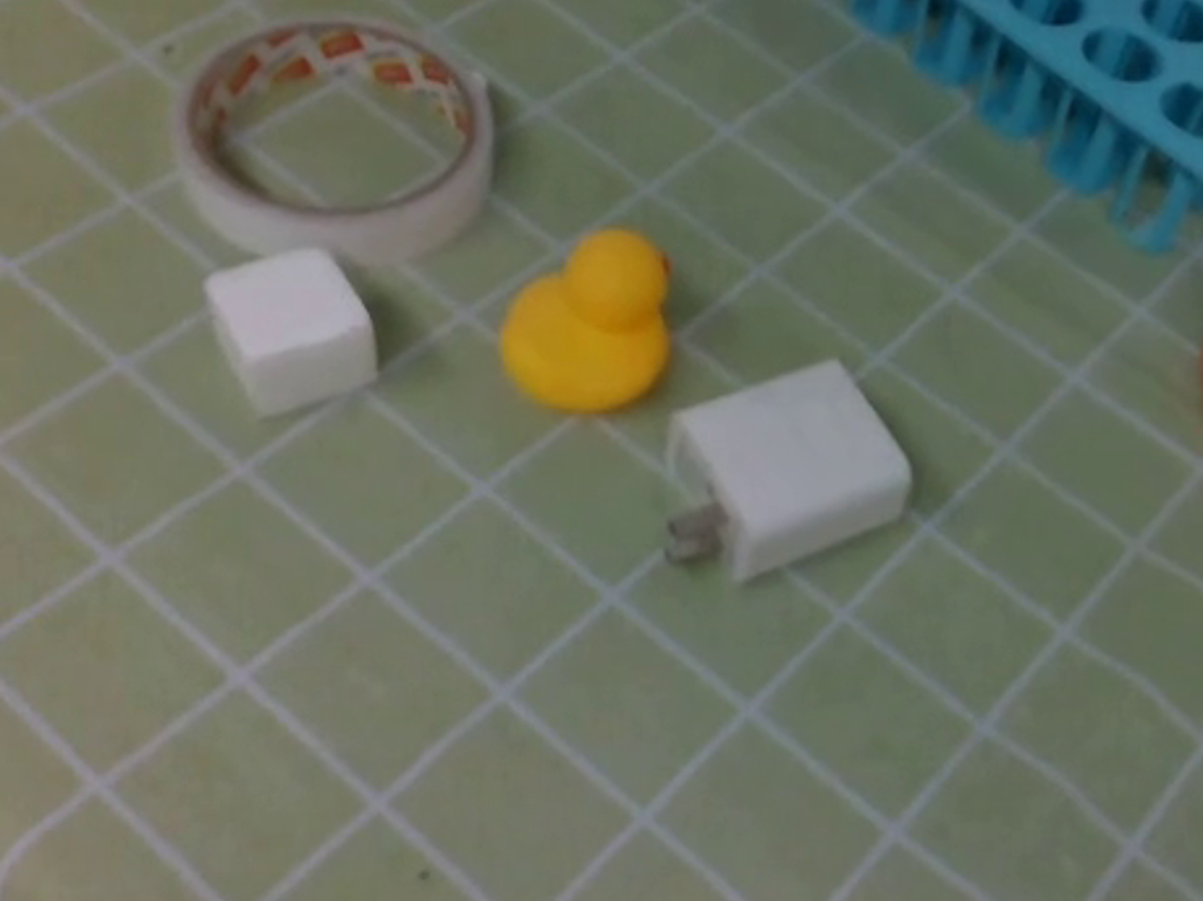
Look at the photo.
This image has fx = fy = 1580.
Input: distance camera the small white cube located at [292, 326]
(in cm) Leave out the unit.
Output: 42.7
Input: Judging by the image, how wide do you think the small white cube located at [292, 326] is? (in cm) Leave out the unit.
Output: 3.8
